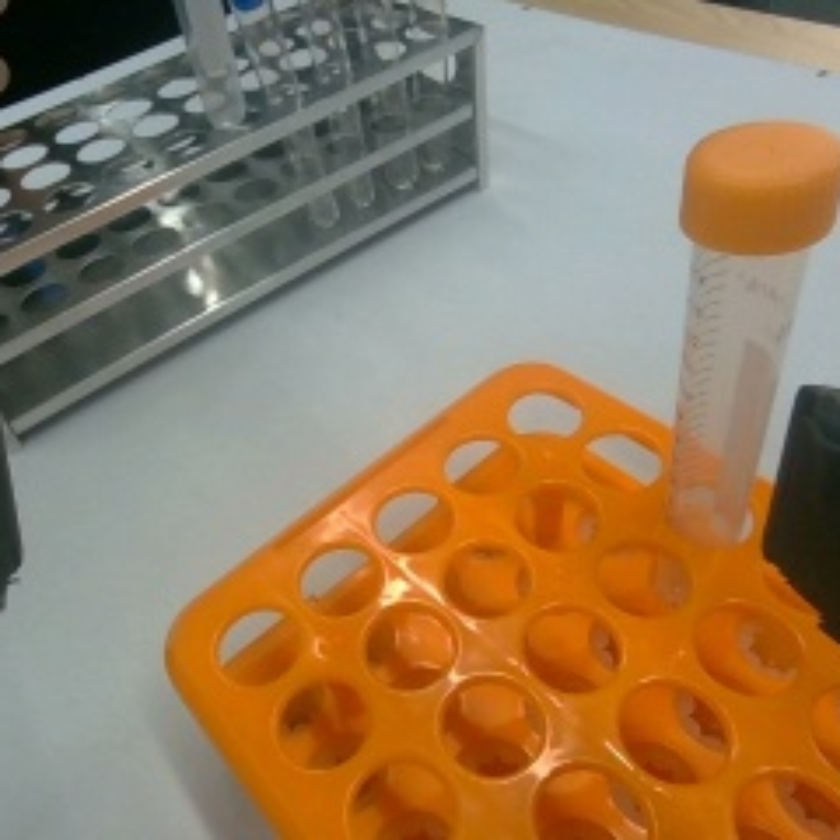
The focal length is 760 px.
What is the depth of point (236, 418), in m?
0.278
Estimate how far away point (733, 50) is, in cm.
45.5
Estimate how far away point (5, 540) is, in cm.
8.2
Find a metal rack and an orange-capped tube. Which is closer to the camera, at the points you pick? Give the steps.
Metal rack: at (131, 204), depth ≈ 26.1 cm
Orange-capped tube: at (764, 169), depth ≈ 10.5 cm
Compare the depths: 10.5 < 26.1
Closer to the camera: orange-capped tube
